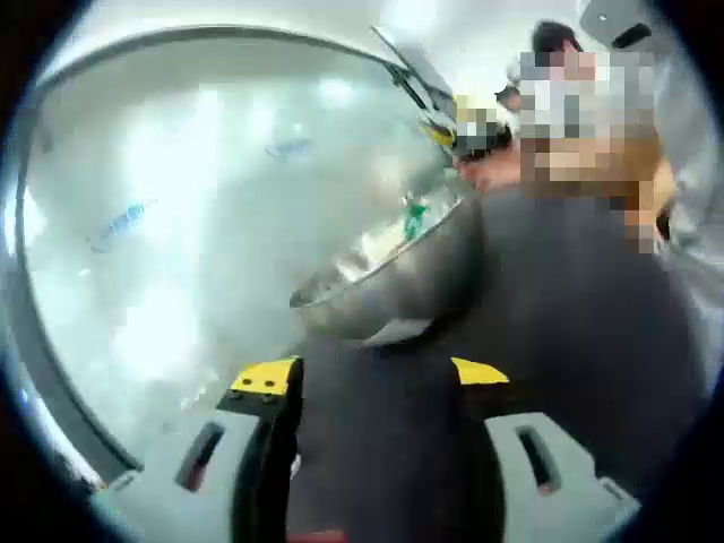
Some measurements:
> The point at x=188, y=216: more than 0.4 m from the lens or not? Reply YES or NO.
YES.
> So how far is the point at x=444, y=282 from the point at x=214, y=347? Use a full sentence.
From the point at x=444, y=282 to the point at x=214, y=347 it is 0.542 m.
> Which of these two is further from the camera: the point at x=173, y=363, the point at x=196, y=249? Use a full sentence.
Between the point at x=173, y=363 and the point at x=196, y=249, the one lying at greater depth is the point at x=196, y=249.
> How far away from the viewer does the point at x=433, y=279 sit? Use a full sentence.
From where the picture was taken, the point at x=433, y=279 is about 0.190 m away.
> Report the depth value at the point at x=444, y=282. Use a full sentence.
In this image, the depth of the point at x=444, y=282 is roughly 0.196 m.
> What's the range from the camera to the point at x=214, y=347? Use a full sentence.
The point at x=214, y=347 is at a depth of 0.465 m.
> the point at x=177, y=225 further than 1 m from cam
Reply YES or NO.
NO.
